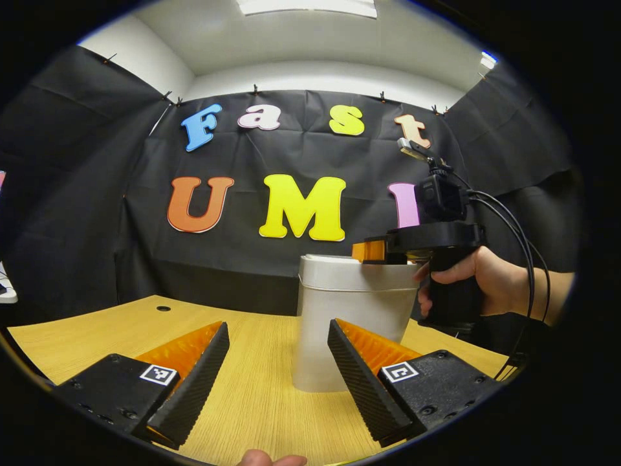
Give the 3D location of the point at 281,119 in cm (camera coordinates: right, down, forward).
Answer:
(-13.5, -70.0, 95.7)

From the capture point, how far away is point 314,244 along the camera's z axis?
850 millimetres

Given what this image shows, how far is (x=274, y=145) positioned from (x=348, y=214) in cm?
52.2

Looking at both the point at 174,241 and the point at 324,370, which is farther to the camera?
the point at 174,241

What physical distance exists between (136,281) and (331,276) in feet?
3.108

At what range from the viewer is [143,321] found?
420mm

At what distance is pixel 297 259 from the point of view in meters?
0.828

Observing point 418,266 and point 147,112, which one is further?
point 147,112

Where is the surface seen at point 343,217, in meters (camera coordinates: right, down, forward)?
(0.145, -0.074, 0.885)

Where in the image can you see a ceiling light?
(307,6)

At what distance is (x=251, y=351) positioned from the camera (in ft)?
1.408

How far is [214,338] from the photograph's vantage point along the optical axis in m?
0.109

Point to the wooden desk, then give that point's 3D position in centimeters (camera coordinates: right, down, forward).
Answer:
(128, 327), at (-50.1, 30.8, 35.1)

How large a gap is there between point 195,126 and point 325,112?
0.736m

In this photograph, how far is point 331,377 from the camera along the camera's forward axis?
10.89 inches

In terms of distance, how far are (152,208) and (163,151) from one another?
38.7cm

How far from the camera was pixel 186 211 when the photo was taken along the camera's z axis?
2.641 ft

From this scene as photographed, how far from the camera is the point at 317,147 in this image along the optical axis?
94.6cm
